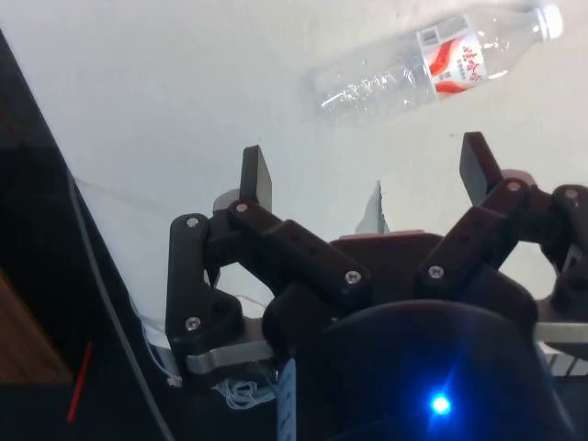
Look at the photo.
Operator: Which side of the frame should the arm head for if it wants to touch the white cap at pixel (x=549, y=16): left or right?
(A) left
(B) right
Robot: B
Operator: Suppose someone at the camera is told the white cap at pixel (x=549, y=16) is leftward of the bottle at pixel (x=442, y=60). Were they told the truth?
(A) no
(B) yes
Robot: A
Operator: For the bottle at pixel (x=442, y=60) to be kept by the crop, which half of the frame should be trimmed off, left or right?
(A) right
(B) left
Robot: B
